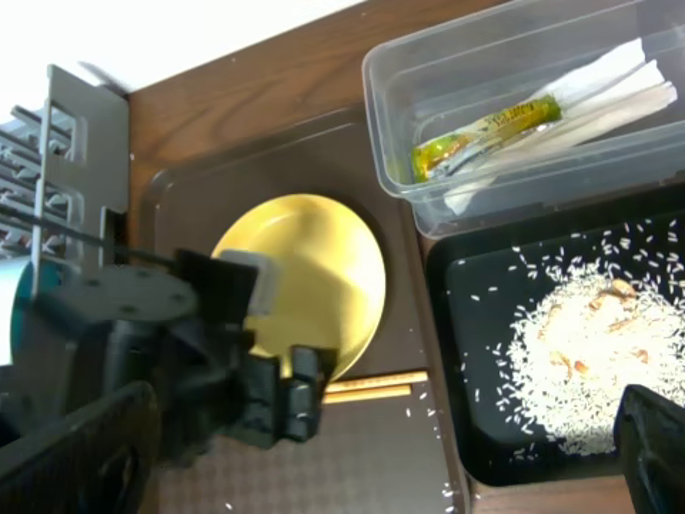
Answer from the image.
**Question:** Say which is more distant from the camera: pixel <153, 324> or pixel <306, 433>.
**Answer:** pixel <306, 433>

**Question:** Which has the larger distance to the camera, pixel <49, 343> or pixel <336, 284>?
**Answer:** pixel <336, 284>

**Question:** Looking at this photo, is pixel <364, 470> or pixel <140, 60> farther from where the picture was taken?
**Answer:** pixel <140, 60>

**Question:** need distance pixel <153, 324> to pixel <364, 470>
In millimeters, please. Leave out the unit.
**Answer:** 237

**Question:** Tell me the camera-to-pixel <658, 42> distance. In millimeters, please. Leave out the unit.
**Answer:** 370

